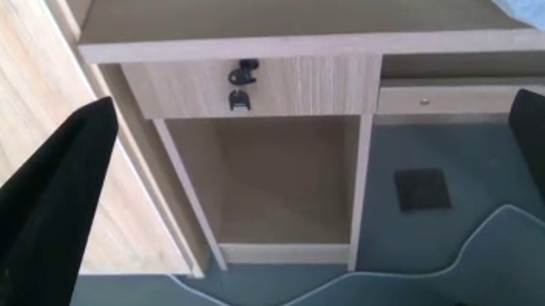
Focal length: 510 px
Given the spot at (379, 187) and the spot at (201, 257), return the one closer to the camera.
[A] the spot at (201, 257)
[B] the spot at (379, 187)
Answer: A
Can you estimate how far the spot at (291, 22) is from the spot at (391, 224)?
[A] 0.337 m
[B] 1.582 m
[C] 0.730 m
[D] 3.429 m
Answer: C
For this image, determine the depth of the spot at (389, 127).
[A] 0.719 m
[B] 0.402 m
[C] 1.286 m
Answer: C
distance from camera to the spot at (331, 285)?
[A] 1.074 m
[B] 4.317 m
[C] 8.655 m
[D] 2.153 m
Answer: A
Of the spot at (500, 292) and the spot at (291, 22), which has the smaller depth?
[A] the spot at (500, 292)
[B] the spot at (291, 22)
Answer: B
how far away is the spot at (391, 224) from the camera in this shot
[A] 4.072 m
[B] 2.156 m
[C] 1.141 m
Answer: C
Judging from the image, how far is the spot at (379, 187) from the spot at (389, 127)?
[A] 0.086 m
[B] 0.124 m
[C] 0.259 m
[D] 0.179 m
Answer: D
